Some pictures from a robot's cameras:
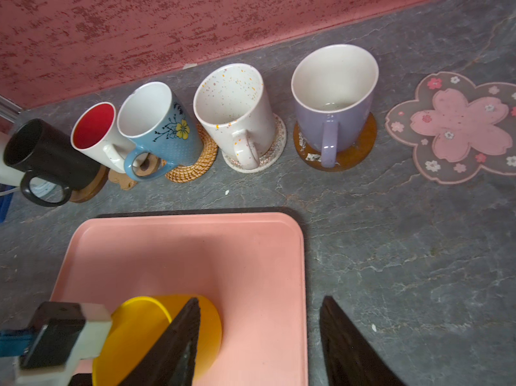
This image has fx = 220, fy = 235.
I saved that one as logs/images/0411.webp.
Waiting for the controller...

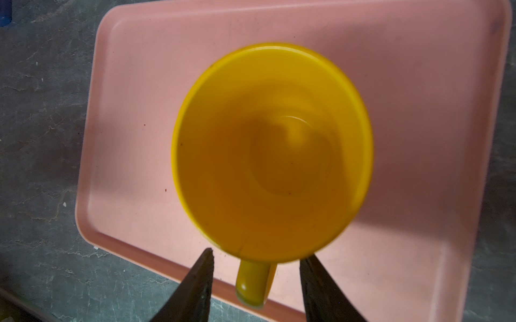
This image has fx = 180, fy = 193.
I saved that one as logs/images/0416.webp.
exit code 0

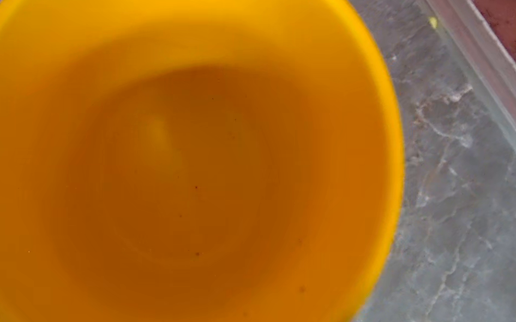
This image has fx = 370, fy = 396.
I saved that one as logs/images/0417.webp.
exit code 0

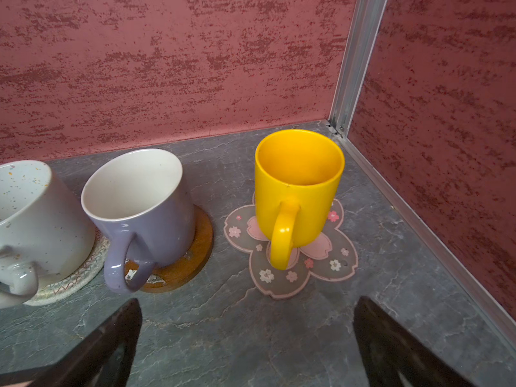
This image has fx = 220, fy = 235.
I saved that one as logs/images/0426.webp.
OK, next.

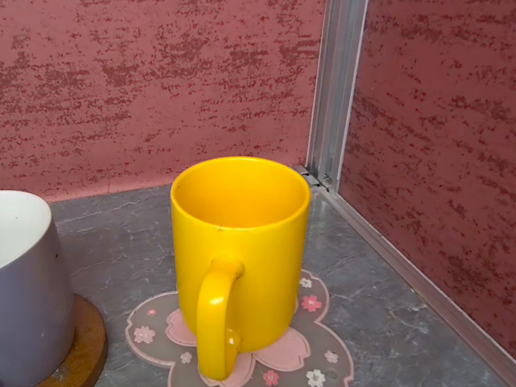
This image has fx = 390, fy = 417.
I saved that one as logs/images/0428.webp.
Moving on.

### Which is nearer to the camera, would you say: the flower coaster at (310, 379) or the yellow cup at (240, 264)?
the yellow cup

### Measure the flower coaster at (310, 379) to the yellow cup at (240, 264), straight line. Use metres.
0.092 meters

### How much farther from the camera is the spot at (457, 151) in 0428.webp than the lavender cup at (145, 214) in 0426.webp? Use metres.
0.207 meters

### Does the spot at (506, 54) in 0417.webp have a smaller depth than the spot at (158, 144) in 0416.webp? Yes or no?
no

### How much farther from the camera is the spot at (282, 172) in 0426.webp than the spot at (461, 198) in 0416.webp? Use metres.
0.124 meters

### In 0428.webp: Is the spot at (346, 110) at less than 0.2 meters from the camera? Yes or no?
no

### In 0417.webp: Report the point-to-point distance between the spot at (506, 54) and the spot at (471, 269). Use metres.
0.146 meters

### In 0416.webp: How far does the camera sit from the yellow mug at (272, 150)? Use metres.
0.161 meters

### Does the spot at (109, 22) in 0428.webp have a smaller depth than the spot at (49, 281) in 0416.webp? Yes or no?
no

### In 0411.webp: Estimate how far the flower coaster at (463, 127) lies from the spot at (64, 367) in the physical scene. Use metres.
0.446 meters

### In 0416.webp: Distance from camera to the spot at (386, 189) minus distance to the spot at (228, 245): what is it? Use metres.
0.068 meters

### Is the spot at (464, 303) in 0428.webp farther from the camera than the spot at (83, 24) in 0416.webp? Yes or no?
yes

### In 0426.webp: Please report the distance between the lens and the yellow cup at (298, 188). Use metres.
0.178 meters

